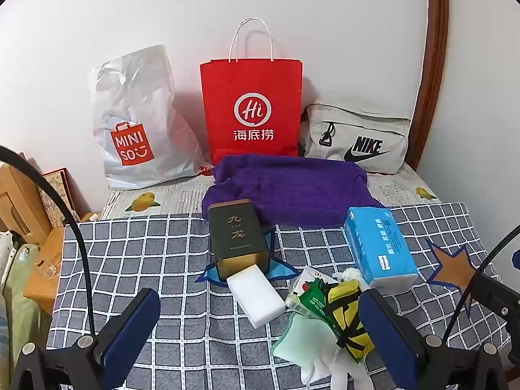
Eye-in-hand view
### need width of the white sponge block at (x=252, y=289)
5.1 cm

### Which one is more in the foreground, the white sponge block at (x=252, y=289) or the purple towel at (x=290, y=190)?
the white sponge block

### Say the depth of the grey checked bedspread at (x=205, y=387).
23.7 cm

